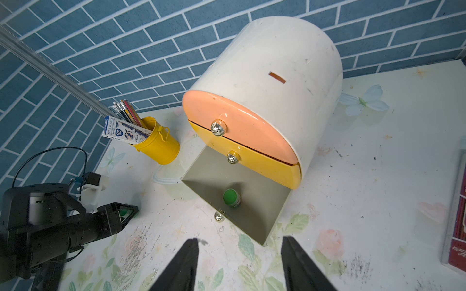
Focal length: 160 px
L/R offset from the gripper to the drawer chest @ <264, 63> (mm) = right by 36
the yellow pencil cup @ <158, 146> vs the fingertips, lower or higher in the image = higher
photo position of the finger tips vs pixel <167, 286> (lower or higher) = higher
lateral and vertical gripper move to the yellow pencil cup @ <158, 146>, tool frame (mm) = left by 224 and down by 112
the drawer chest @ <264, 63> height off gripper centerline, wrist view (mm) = up by 88
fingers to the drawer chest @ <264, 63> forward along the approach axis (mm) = 175
